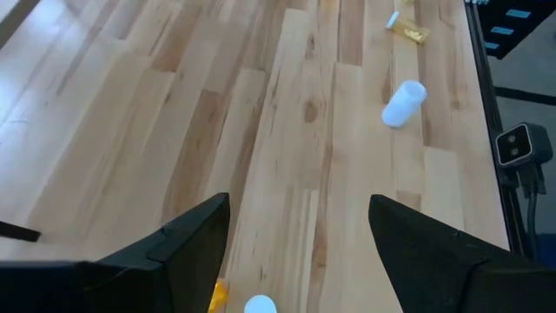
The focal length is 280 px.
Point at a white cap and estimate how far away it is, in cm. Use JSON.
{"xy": [394, 18], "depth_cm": 45.7}
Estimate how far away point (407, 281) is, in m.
0.081
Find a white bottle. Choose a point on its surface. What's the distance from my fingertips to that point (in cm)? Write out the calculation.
Where the fingertips would meet: pixel (305, 208), depth ≈ 11.0 cm
White bottle: pixel (410, 96), depth ≈ 33.3 cm
Ahead = object depth - fingertip depth = 33.3 - 11.0 = 22.3 cm
Right of the fingertips ≈ 14.5 cm
Down from the fingertips ≈ -9.4 cm
Straight-line distance = √(ahead² + right² + down²) = √(22.3² + 14.5² + (-9.4)²) = 28.2 cm
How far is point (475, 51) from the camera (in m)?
0.460
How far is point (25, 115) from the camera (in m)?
0.354
